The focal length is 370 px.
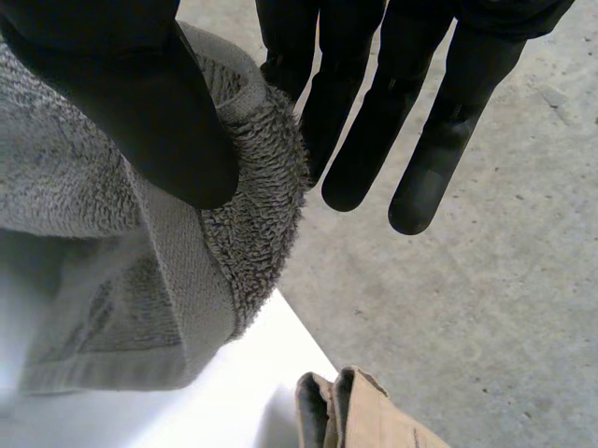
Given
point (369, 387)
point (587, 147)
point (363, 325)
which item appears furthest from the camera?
point (363, 325)

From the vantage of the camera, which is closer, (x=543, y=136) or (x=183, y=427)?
(x=183, y=427)

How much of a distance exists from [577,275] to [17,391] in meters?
0.724

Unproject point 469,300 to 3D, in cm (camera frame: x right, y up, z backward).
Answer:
(29.9, -13.6, -63.0)

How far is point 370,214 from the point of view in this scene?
0.667 m

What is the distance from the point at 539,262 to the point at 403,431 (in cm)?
40.0

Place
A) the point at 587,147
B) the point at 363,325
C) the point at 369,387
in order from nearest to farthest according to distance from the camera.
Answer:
the point at 369,387
the point at 587,147
the point at 363,325

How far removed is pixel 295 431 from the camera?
499 mm

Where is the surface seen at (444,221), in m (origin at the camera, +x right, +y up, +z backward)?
(0.255, -0.001, -0.630)

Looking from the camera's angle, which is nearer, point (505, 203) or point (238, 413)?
point (238, 413)

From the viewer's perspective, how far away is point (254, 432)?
439mm

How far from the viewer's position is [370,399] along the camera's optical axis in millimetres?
354

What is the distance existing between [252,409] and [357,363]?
0.301 metres

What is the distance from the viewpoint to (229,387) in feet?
1.489

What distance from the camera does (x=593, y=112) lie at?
54.8cm

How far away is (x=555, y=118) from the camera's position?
56.4 centimetres

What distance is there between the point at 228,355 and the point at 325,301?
264mm

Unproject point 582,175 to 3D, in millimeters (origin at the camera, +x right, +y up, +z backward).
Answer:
(441, 71, -560)

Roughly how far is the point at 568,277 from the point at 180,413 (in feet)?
1.964

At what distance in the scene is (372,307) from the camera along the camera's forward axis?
68.4 cm

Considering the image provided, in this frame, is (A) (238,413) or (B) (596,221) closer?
(A) (238,413)

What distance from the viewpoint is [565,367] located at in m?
0.594

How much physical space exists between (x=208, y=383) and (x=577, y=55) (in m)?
0.695
